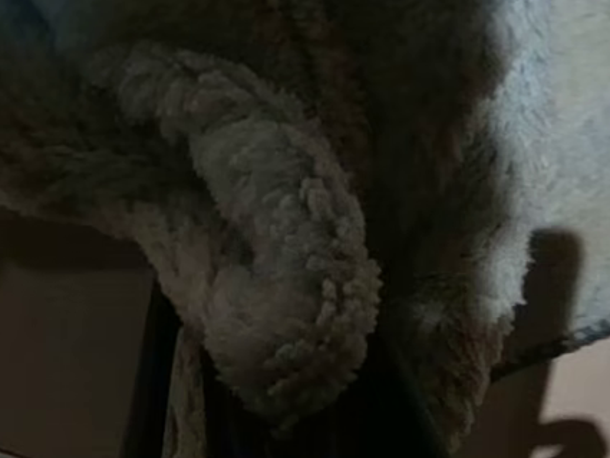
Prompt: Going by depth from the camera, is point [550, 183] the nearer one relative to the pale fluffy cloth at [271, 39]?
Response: no

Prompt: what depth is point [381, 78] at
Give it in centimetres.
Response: 14.5 cm

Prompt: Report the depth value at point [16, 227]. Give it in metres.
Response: 0.160 m

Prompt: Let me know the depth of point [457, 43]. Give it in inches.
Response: 5.7 in

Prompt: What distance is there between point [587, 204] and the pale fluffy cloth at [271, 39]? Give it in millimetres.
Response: 72 mm

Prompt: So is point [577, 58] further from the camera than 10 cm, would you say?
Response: yes

